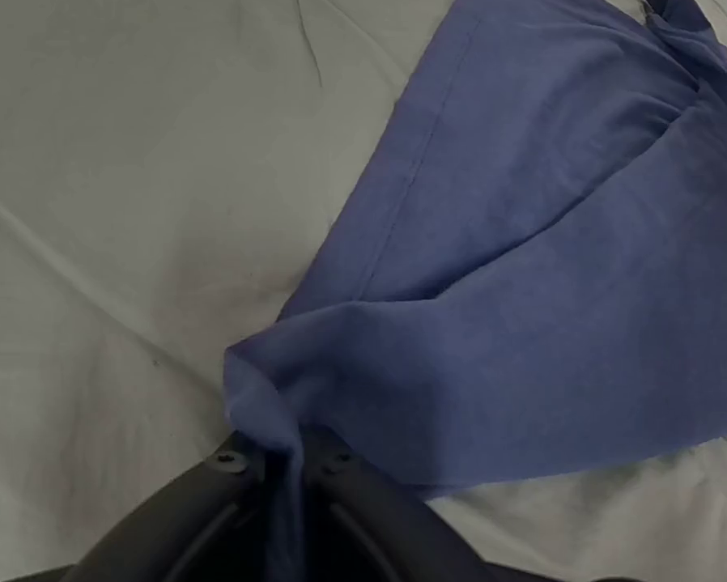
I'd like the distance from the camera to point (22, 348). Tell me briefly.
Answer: The distance from the camera to point (22, 348) is 0.117 m.
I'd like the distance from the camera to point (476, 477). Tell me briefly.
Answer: The distance from the camera to point (476, 477) is 0.141 m.
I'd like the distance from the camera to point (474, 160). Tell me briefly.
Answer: The distance from the camera to point (474, 160) is 0.188 m.
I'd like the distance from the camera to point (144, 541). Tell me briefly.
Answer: The distance from the camera to point (144, 541) is 0.062 m.
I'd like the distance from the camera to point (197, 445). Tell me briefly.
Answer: The distance from the camera to point (197, 445) is 0.120 m.
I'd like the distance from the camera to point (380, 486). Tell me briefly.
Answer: The distance from the camera to point (380, 486) is 0.085 m.
